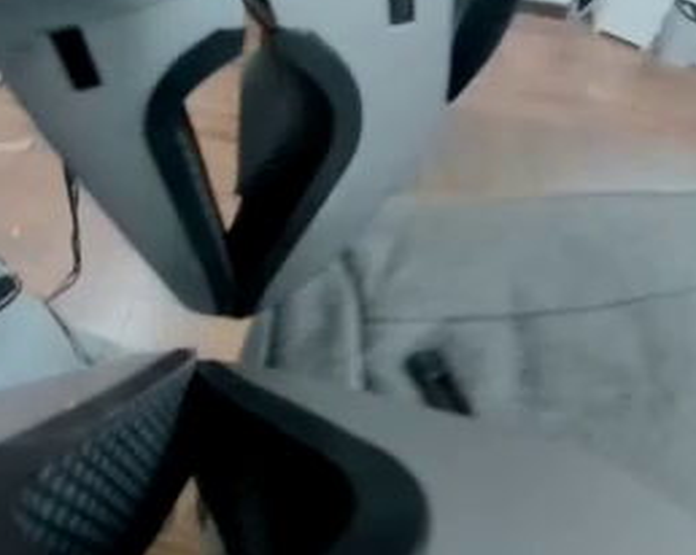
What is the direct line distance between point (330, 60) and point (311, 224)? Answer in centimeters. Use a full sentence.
The Euclidean distance from point (330, 60) to point (311, 224) measures 5.2 cm.
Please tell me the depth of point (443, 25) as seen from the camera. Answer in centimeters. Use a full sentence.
From the viewpoint of this photo, point (443, 25) is 10.1 cm away.
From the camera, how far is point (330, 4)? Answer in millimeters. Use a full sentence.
Seen from the camera, point (330, 4) lies at a depth of 80 mm.
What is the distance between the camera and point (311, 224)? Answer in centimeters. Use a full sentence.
The range from the camera to point (311, 224) is 12.8 cm.
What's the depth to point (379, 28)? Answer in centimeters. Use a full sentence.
The camera is separated from point (379, 28) by 9.3 cm.
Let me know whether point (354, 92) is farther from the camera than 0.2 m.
no
